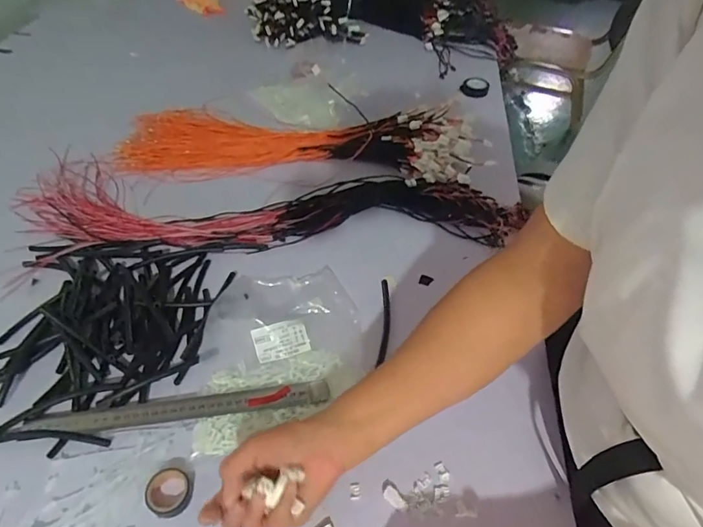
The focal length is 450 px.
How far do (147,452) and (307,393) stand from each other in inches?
6.85

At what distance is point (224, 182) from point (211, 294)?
0.253 m

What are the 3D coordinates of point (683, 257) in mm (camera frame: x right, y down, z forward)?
(149, -2, 204)

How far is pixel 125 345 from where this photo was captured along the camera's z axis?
1.735 feet

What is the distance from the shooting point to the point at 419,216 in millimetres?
698

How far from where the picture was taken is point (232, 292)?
1.901 ft

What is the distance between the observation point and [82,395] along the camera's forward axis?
49.5 centimetres

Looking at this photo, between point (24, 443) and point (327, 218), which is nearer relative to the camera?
point (24, 443)

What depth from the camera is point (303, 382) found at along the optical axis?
1.641 feet

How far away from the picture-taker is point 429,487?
0.444m

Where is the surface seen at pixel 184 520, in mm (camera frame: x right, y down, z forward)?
(-162, 249, 431)

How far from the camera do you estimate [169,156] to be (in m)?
0.807

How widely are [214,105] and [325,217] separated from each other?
16.92 inches

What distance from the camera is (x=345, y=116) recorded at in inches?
35.45

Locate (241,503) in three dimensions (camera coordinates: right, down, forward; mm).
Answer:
(-93, 201, 373)

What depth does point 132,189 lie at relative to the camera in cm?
75.5

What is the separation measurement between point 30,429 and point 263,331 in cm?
26.6

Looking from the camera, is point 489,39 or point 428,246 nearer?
point 428,246

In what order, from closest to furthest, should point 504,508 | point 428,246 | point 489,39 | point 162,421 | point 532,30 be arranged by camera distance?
point 504,508 → point 162,421 → point 428,246 → point 489,39 → point 532,30

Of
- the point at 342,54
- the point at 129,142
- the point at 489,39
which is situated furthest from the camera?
the point at 489,39

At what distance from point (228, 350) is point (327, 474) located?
21.8 centimetres

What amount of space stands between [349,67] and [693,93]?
2.787 ft

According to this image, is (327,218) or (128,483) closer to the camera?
(128,483)
